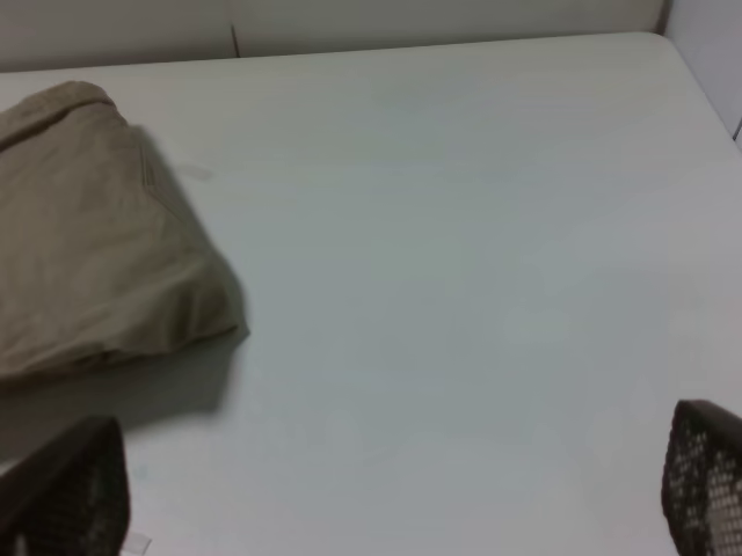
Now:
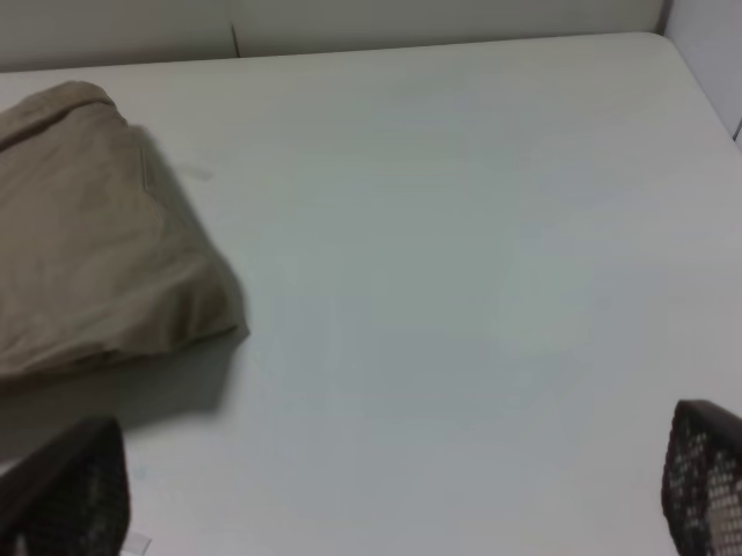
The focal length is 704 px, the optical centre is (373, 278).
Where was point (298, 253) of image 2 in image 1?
[298, 253]
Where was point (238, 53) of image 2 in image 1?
[237, 53]
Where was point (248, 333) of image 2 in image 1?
[248, 333]
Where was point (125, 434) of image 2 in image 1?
[125, 435]
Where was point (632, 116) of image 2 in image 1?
[632, 116]
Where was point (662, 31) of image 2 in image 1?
[662, 31]
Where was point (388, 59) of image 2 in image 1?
[388, 59]
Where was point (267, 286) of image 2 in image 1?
[267, 286]
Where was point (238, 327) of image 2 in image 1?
[238, 327]
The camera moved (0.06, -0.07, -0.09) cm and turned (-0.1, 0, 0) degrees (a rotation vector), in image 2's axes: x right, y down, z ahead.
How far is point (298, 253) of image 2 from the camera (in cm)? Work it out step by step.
In image 1: (298, 253)
Lens distortion: small
Without the rotation = (298, 253) rotated by (0.1, 0, 0) degrees = (298, 252)
Shift in y = 252 - 253 = -1 px, too small to triangulate
Depth ≈ 51.4 cm
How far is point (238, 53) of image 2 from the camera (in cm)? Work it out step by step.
In image 1: (237, 53)
Lens distortion: small
Without the rotation = (237, 53) rotated by (0.1, 0, 0) degrees = (237, 52)
Shift in x = 237 - 238 = -1 px, too small to triangulate
Depth ≈ 68.6 cm
